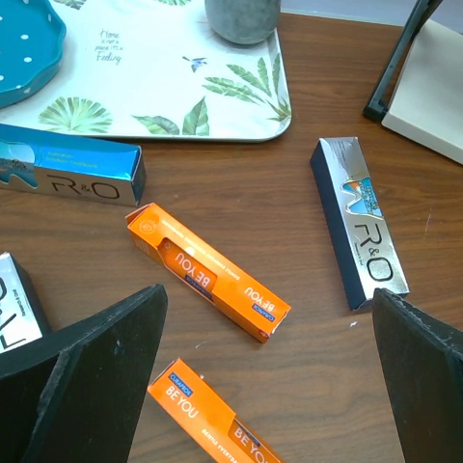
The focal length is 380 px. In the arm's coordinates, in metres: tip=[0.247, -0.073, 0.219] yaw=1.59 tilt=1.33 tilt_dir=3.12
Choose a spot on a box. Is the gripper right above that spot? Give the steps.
Box: pixel (15, 158)
Spot straight below the gripper: (233, 370)
Gap right in the picture ≈ -0.202 m
Gap up in the picture ≈ 0.162 m
Picture right, in the arm's axes = (cos(yaw), sin(yaw)) = (cos(1.59), sin(1.59)) = (-0.019, 1.000)
Picture up, in the arm's axes = (-sin(yaw), cos(yaw)) = (-1.000, -0.019)
Move = gap right × picture right + gap up × picture up = -0.202 × (-0.019, 1.000) + 0.162 × (-1.000, -0.019) = (-0.158, -0.205) m
New position = tip + move = (0.247, -0.073) + (-0.158, -0.205) = (0.089, -0.278) m
Distance to move = √((-0.158)² + (-0.205)²) = 0.259 m
Lined up (within 0.02 m)? 0.259 ≥ 0.02, so no
